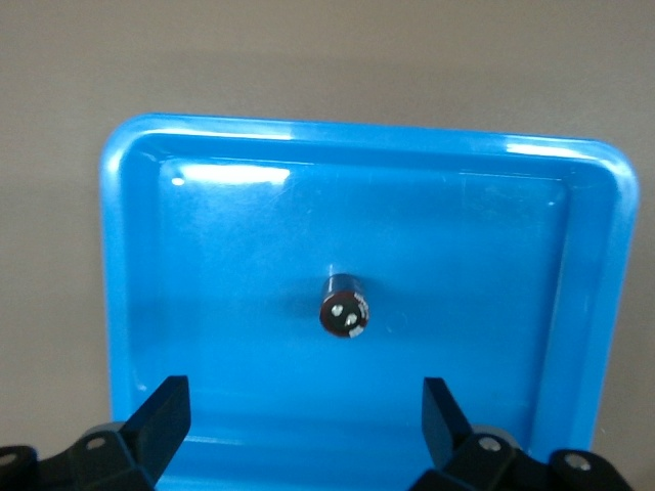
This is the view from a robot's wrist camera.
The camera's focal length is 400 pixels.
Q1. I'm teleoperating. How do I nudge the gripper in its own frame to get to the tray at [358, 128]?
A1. right 2.7 cm; up 12.8 cm; forward 8.5 cm

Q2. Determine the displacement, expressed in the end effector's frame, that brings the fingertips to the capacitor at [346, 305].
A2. right 1.9 cm; up 2.3 cm; forward 7.2 cm

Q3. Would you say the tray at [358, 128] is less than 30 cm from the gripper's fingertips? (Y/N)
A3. Y

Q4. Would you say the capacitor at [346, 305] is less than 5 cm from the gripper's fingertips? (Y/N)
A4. N

